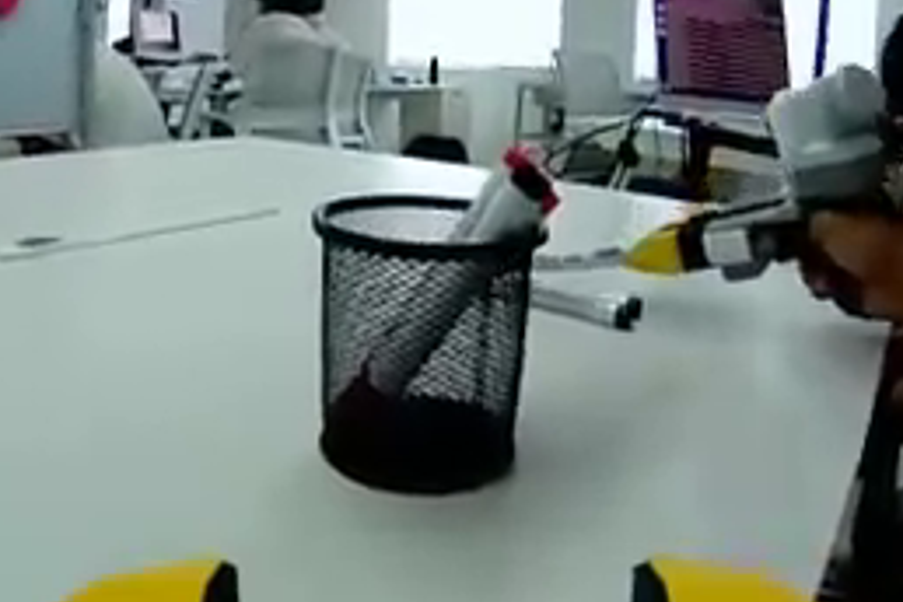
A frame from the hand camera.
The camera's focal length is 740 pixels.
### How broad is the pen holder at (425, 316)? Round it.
3 inches

